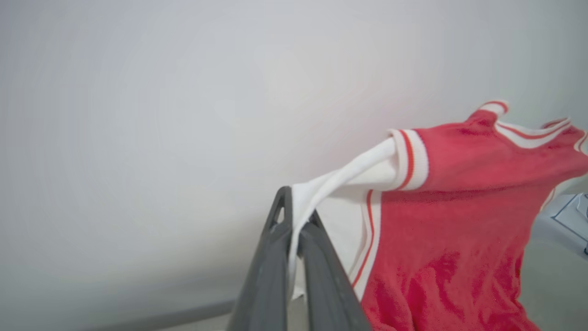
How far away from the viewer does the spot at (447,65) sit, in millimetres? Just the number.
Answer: 280
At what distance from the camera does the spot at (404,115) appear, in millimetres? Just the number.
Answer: 309
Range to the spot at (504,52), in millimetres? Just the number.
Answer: 293
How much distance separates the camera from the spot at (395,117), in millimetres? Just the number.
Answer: 308
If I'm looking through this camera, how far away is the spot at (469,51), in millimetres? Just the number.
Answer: 279
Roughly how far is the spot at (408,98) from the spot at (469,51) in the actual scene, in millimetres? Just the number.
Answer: 96
